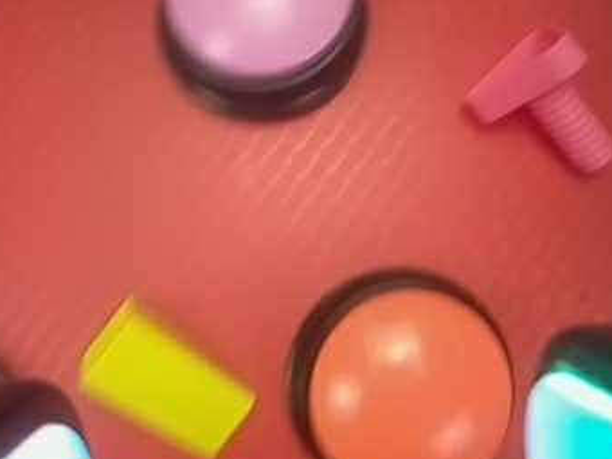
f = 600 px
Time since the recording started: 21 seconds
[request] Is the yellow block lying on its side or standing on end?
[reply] Lying on its side
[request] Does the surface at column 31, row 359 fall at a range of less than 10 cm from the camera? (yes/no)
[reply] No.
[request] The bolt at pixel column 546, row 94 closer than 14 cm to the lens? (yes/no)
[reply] No.
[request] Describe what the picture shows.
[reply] A red surface holds two domed buttons with black bases, one pinkish-purple and one orange, along with a yellow block and a pink plastic bolt, with gripper tips at the lower corners.
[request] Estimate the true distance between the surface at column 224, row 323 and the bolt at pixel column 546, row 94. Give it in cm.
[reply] About 15.8 cm.
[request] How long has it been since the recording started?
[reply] 21 seconds
